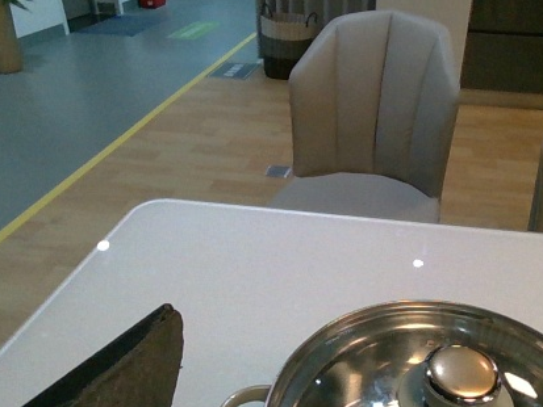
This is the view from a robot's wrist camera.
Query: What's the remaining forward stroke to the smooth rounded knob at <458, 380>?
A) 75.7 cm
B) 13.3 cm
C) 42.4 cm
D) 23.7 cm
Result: B
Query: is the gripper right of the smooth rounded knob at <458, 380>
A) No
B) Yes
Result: A
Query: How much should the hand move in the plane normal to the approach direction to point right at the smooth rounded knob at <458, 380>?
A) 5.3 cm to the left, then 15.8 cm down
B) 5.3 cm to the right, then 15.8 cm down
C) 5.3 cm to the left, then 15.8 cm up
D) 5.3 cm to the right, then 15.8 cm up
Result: B
